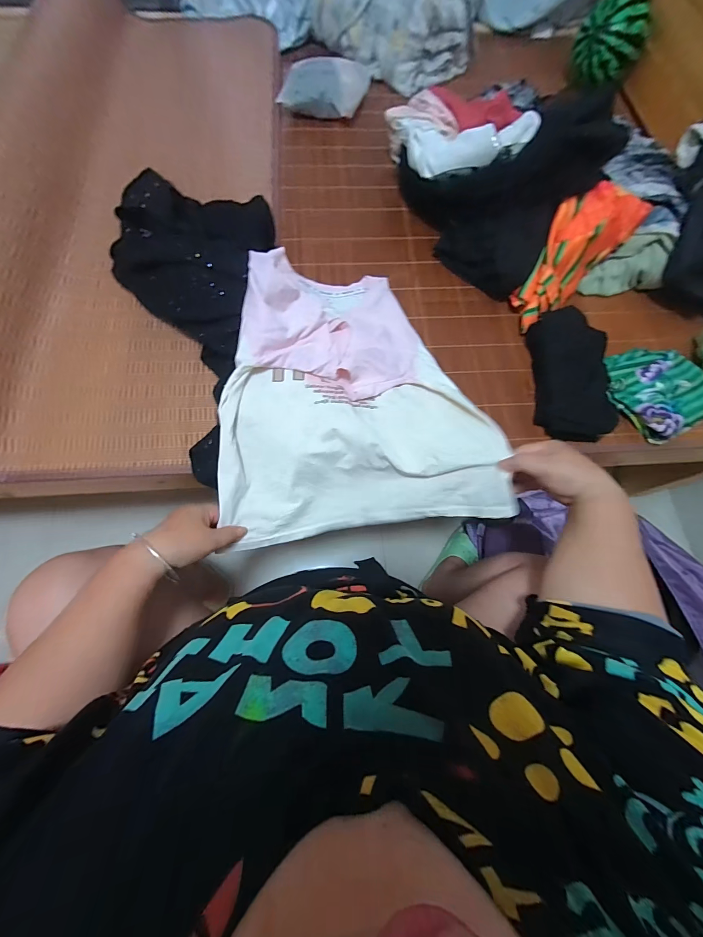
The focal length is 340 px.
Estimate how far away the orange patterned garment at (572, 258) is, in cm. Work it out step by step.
Endpoints: (647, 202), (520, 331)
Real size: about 29.2 cm
Apparent size = sqrt((647 - 520)^2 + (331 - 202)^2) = 181 px
Depth = focal length * real size / apparent size = 340 * 29.2 / 181 = 54.9 cm
